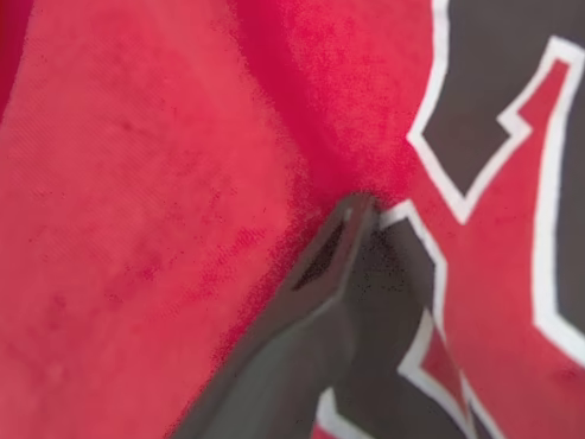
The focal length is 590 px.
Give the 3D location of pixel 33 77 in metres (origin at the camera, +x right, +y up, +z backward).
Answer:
(-0.060, 0.034, -0.157)

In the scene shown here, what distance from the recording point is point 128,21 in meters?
0.137

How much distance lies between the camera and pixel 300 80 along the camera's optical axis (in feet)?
0.364

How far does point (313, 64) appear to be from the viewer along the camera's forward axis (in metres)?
0.109

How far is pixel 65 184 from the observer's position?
0.490 ft

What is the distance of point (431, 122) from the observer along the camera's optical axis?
0.091 metres

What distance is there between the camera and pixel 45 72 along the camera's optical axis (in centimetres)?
15.4

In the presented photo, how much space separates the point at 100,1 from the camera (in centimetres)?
14.3

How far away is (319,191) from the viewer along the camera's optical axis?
0.110 metres

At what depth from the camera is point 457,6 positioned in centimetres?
8.3
